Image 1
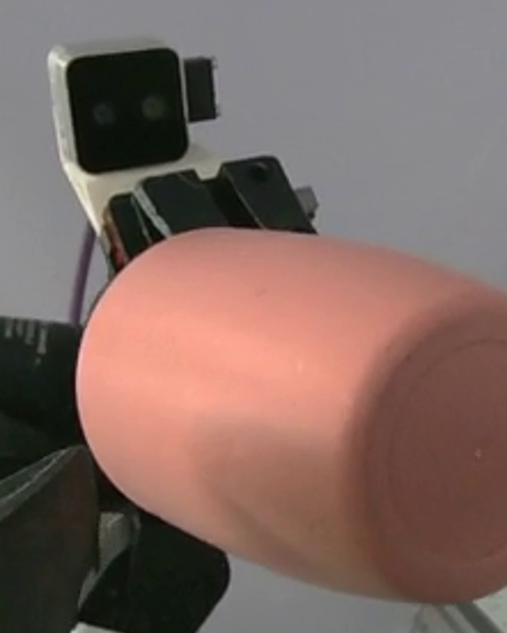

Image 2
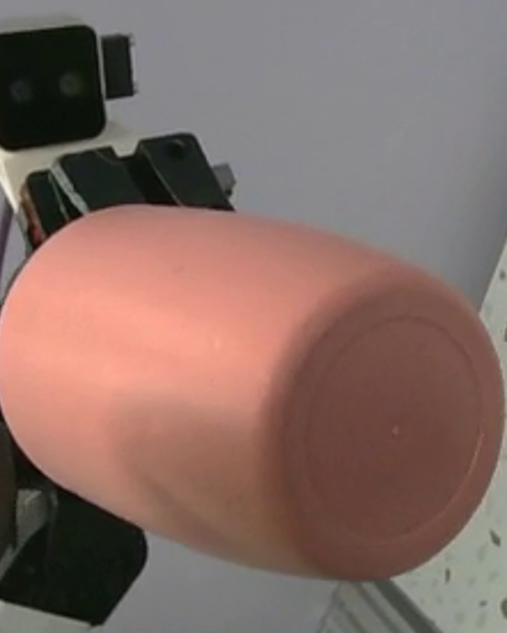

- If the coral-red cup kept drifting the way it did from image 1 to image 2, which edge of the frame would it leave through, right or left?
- Left
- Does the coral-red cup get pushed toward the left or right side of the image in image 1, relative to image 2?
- Right
